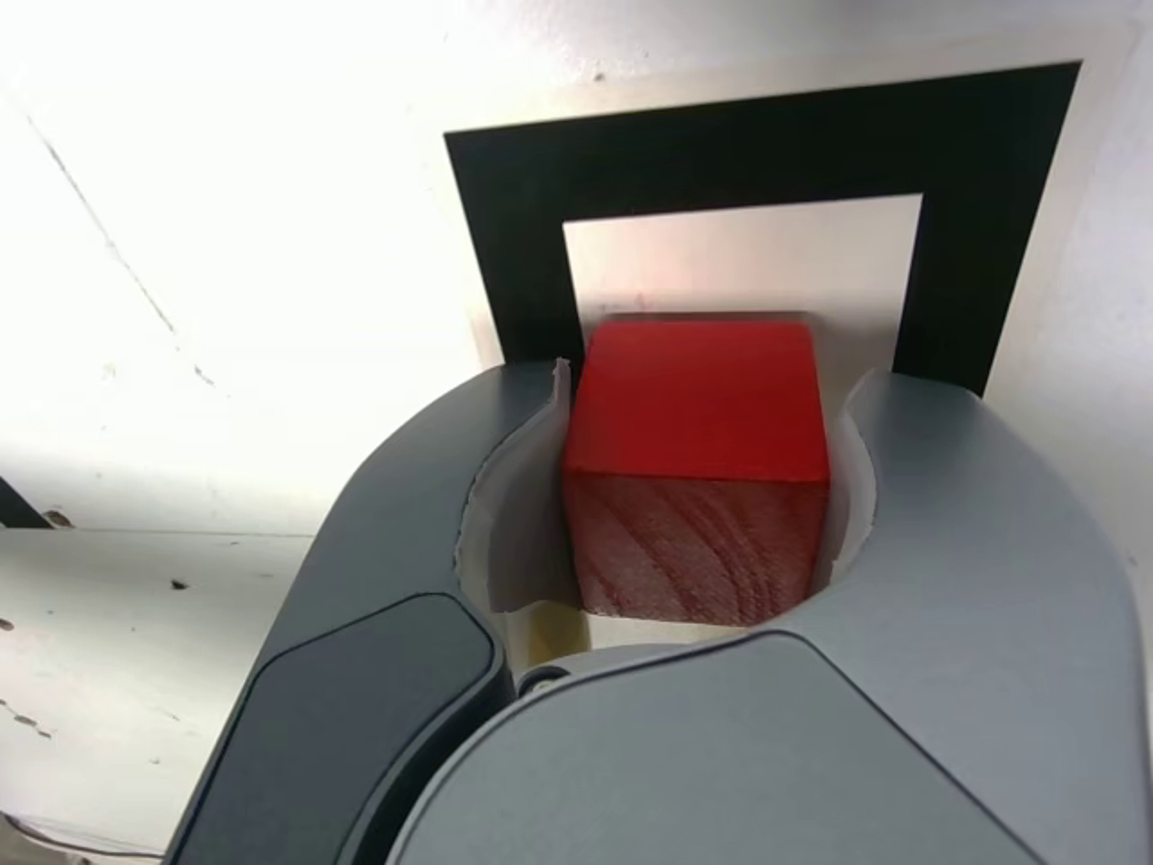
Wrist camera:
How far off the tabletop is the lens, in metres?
around 0.119 m
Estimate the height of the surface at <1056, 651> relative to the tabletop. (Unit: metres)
around 0.082 m
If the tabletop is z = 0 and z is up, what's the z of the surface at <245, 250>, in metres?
around 0.000 m
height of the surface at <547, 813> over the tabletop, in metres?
around 0.101 m
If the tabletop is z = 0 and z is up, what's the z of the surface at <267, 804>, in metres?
around 0.101 m
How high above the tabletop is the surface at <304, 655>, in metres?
around 0.087 m
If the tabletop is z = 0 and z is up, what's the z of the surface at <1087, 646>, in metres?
around 0.081 m
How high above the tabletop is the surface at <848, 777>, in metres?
around 0.096 m
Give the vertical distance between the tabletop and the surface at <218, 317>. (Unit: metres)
around 0.000 m
